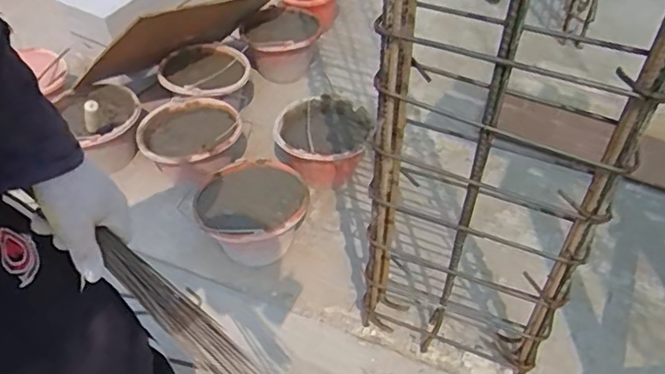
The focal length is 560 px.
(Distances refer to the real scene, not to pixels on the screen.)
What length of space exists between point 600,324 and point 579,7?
1206mm

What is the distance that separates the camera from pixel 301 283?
4.186 ft

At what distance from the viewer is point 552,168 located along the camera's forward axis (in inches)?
56.32

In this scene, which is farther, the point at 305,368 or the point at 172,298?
the point at 305,368

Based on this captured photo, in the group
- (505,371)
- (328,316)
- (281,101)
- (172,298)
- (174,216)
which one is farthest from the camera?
(281,101)

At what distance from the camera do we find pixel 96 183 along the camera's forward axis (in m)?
0.548

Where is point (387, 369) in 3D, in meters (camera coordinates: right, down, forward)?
(0.113, 0.369, 1.144)

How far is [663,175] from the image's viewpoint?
1440 mm

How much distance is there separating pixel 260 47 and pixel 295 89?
0.597 ft

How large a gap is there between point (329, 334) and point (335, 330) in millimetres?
15

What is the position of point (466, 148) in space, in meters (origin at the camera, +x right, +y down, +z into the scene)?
(0.365, -0.103, 1.533)

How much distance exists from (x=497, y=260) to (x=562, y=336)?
8.17 inches

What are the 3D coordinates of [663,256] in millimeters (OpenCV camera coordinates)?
(761, 159, 1294)

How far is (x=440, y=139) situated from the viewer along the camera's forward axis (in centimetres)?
157.2

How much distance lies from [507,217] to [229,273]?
0.688 metres

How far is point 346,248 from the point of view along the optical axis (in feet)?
4.430

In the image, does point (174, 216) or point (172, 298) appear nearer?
point (172, 298)

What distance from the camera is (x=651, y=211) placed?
54.33 inches

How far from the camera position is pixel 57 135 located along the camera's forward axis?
1.619 ft

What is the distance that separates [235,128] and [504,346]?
0.809 m

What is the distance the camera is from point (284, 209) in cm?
125.6

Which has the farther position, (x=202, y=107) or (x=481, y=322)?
(x=202, y=107)

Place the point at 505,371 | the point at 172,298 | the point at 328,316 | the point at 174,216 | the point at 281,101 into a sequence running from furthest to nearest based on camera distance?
1. the point at 281,101
2. the point at 174,216
3. the point at 328,316
4. the point at 505,371
5. the point at 172,298
